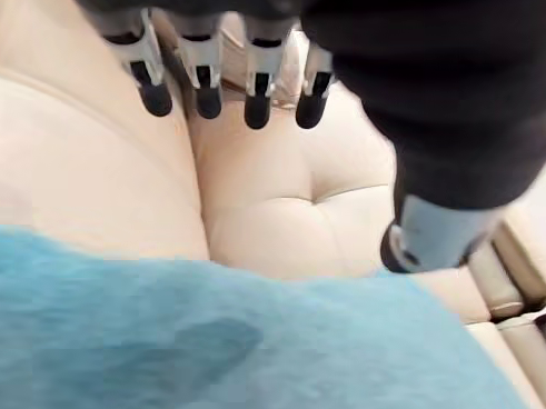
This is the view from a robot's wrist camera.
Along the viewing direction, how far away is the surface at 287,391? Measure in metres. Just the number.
0.101

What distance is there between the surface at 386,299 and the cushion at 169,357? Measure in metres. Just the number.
0.089

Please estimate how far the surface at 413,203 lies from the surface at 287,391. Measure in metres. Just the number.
0.066

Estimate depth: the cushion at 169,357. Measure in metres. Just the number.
0.098

